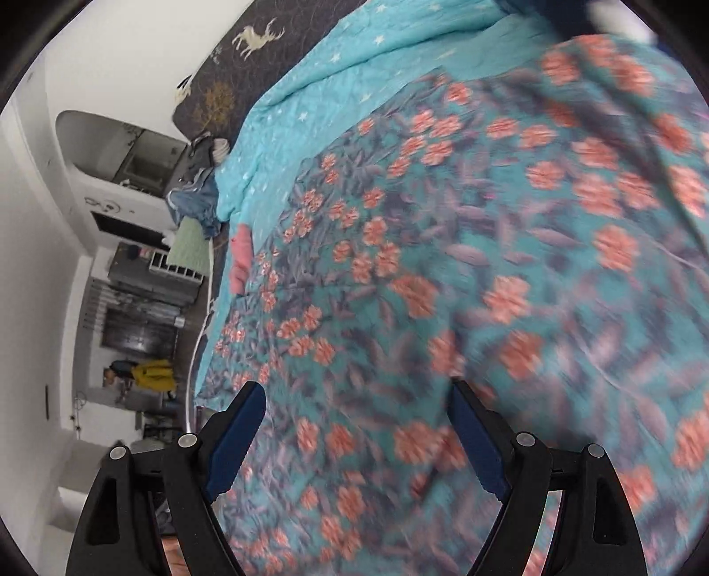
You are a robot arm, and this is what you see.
Which is at a greater distance from the camera, pixel (520, 235) or the garment at pixel (465, 248)?

The garment at pixel (465, 248)

Is pixel (154, 363) located more distant from the camera compared to pixel (418, 414)? Return a boolean.

True

Can you tell how far pixel (494, 123) is from the camera? Roughly is fine.

5 inches

